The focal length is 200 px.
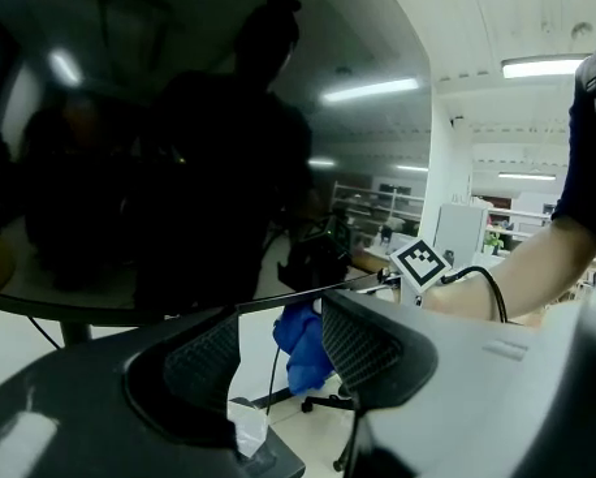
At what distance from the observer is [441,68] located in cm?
140.8

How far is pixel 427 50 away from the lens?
122.7 centimetres

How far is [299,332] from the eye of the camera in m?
0.251

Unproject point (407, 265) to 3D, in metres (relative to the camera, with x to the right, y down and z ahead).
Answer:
(0.150, 0.039, 0.259)

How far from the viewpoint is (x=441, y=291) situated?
0.241 meters

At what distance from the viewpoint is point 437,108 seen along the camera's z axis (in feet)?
5.657

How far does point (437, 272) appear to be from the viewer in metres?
0.246

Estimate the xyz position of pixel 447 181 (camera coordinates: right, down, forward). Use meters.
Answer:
(1.973, -0.667, 2.208)

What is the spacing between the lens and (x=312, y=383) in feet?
0.751

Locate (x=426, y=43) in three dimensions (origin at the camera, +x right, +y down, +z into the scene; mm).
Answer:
(1315, -1778, 1150)

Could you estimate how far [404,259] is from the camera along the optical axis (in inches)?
10.36

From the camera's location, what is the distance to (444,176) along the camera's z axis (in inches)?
82.61
